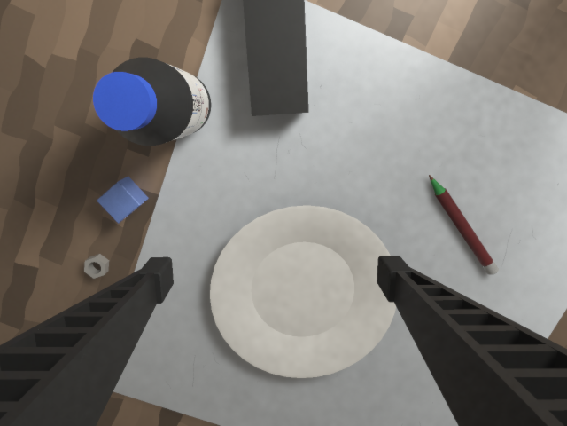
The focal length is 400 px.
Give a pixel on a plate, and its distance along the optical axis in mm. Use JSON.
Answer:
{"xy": [301, 292], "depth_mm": 392}

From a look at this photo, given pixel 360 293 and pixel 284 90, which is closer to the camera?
pixel 284 90

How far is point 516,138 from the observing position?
36.5cm

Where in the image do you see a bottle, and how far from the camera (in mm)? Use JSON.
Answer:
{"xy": [151, 101], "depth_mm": 211}

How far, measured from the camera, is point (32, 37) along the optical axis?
1.084 ft

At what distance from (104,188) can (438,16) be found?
33.0 centimetres

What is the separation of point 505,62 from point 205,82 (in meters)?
0.26

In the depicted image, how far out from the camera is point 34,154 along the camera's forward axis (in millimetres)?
355

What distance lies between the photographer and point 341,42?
339mm

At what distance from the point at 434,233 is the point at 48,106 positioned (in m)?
0.37

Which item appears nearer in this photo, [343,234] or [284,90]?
[284,90]

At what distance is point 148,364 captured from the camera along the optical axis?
0.41m

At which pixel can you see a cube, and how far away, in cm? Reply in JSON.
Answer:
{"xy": [122, 199], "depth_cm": 34.1}

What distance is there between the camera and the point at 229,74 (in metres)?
0.34

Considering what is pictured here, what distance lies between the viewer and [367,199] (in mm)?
375

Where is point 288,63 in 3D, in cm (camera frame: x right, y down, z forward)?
(0.4, -11.6, 31.0)

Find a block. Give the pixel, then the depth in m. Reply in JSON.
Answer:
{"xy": [276, 56], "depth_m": 0.309}

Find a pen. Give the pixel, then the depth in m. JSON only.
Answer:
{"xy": [464, 227], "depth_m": 0.374}

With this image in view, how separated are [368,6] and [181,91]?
0.620 ft

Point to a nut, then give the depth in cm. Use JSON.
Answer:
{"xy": [92, 269], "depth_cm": 38.0}

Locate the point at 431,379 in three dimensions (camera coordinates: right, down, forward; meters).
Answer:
(0.156, 0.175, 0.427)

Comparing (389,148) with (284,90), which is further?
(389,148)

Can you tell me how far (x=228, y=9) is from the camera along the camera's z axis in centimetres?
32.9
